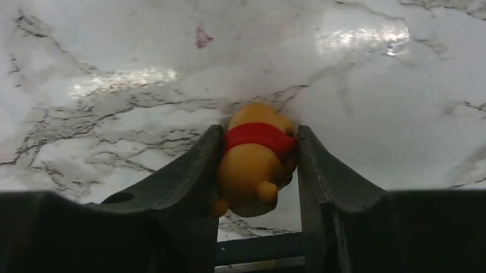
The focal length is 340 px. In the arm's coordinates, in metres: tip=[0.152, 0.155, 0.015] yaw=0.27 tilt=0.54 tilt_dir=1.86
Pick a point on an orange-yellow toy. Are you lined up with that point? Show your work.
Orange-yellow toy: pixel (258, 161)
Spot straight below the gripper: (261, 134)
Gap right in the picture ≈ 0.000 m
Gap up in the picture ≈ 0.005 m (as if seen from straight overhead; perspective puts the point's pixel below the landing spot)
Picture right, in the arm's axes = (cos(yaw), sin(yaw)) = (cos(0.27), sin(0.27)) = (0.964, 0.267)
Picture up, in the arm's axes = (-sin(yaw), cos(yaw)) = (-0.267, 0.964)
Move = gap right * picture right + gap up * picture up = 0.000 * (0.964, 0.267) + 0.005 * (-0.267, 0.964) = (-0.001, 0.005) m
Goal = tip + move = (0.152, 0.155) + (-0.001, 0.005) = (0.151, 0.160) m
Length of the move = sqrt((-0.001)^2 + 0.005^2) = 0.005 m
Lined up (within 0.02 m)? 0.005 < 0.02, so yes
